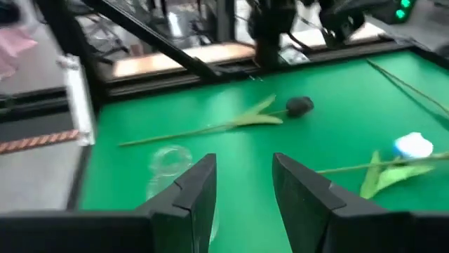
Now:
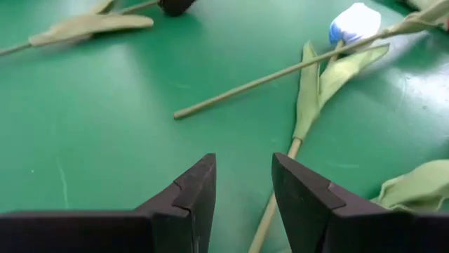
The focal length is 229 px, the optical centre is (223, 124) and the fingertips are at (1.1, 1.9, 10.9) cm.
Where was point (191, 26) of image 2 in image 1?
[303, 126]
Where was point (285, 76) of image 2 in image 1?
[357, 170]
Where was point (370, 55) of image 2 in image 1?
[418, 169]
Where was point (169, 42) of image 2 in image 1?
[288, 133]
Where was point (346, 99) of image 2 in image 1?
[396, 192]
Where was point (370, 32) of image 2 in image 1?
[422, 155]
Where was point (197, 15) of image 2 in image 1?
[307, 119]
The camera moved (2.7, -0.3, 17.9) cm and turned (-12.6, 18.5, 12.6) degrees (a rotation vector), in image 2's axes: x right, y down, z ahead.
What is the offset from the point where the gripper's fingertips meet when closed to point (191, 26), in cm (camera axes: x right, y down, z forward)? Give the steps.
In image 1: (303, 126)
Lens distortion: small
With the camera's turn undone = (303, 126) rotated by (12.6, -18.5, -12.6) degrees = (220, 67)
Disparity in y = 67 - 26 = 41 px
Pixels from centre = 67 - 124 = -57 px
Depth = (focal length * move down - pixels from centre * move ahead) / disparity = (229 * (-0.3) - (-57) * 17.9) / 41 = (-68.7 - (-1020.3)) / 41 = 951.6 / 41 = 23.2 cm
Right of the camera = (x - centre x) * depth / focal length = (191 - 223) * 23.2 / 229 = -3.2 cm
Down from the camera = (y - centre y) * depth / focal length = (26 - 124) * 23.2 / 229 = -9.9 cm
From the fingertips = (right, down, depth) - fingertips = (-3.2, -9.9, 23.2) - (1.1, 1.9, 10.9) = (-4.3, -11.8, 12.3) cm
Between the fingers? no
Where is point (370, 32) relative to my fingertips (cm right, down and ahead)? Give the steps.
In image 1: (422, 155)
Lens distortion: small
With the camera's turn undone = (422, 155) rotated by (12.6, -18.5, -12.6) degrees = (316, 74)
Disparity in x = 316 - 370 = -54 px
Pixels from centre = 316 - 223 = 93 px
Depth = (focal length * move right - pixels from centre * move ahead) / disparity = (229 * 2.7 - 93 * 17.9) / (-54) = (618.3 - 1664.7) / (-54) = -1046.4 / (-54) = 19.4 cm
Right of the camera = (x - centre x) * depth / focal length = (370 - 223) * 19.4 / 229 = 12.5 cm
Down from the camera = (y - centre y) * depth / focal length = (32 - 124) * 19.4 / 229 = -7.8 cm
From the fingertips = (right, down, depth) - fingertips = (12.5, -7.8, 19.4) - (1.1, 1.9, 10.9) = (11.4, -9.7, 8.5) cm
Between the fingers? no
